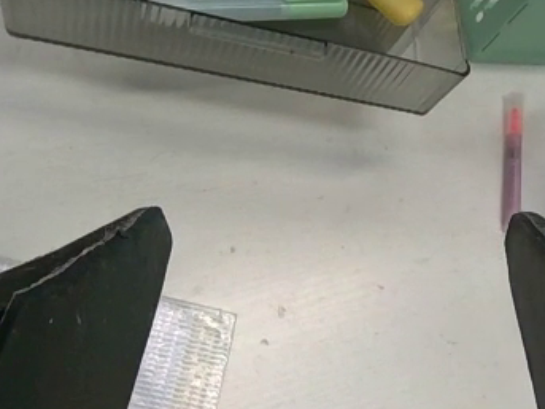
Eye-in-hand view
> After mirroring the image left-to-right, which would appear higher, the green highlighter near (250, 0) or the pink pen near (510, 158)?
the green highlighter
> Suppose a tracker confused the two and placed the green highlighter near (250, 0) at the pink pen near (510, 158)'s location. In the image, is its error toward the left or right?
right
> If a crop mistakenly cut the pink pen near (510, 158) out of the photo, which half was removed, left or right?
right
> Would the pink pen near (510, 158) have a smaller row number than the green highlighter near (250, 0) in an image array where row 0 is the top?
no
